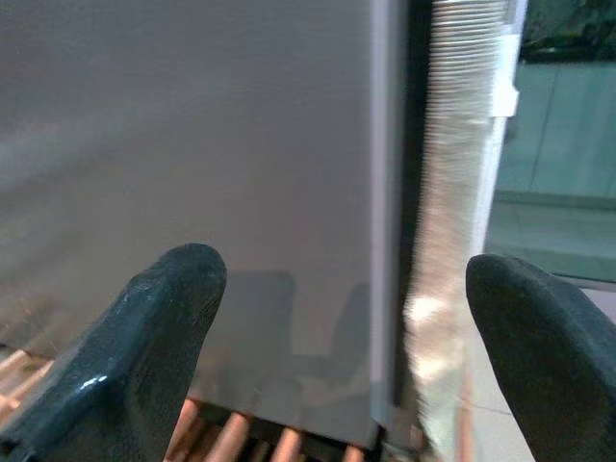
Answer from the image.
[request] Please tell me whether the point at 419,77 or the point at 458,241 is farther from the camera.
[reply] the point at 458,241
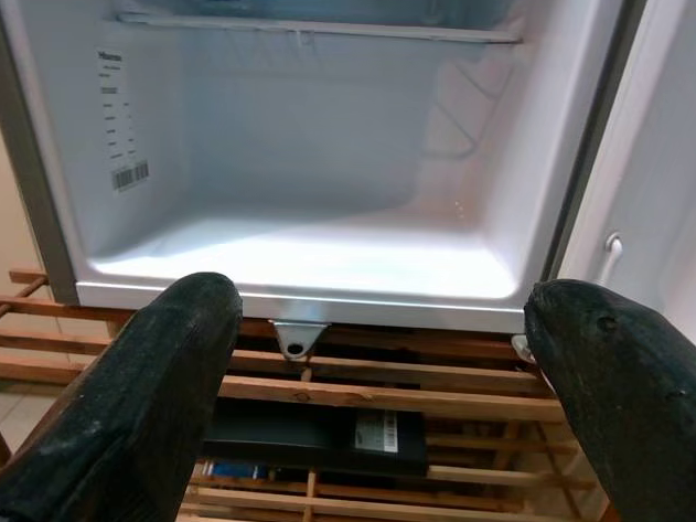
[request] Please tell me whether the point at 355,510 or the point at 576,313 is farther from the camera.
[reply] the point at 355,510
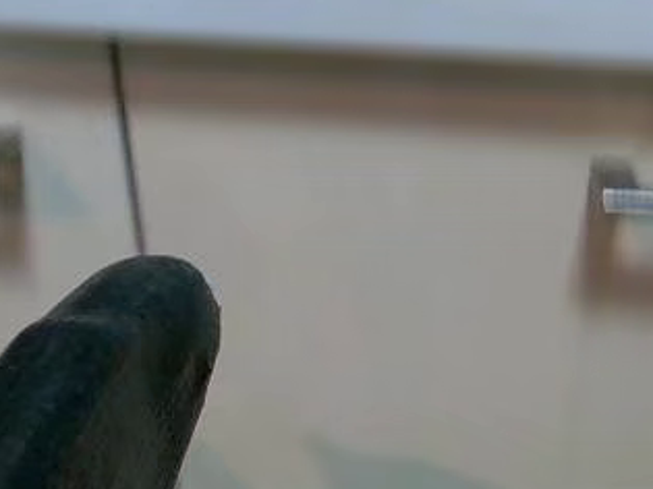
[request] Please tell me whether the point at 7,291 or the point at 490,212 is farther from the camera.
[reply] the point at 7,291
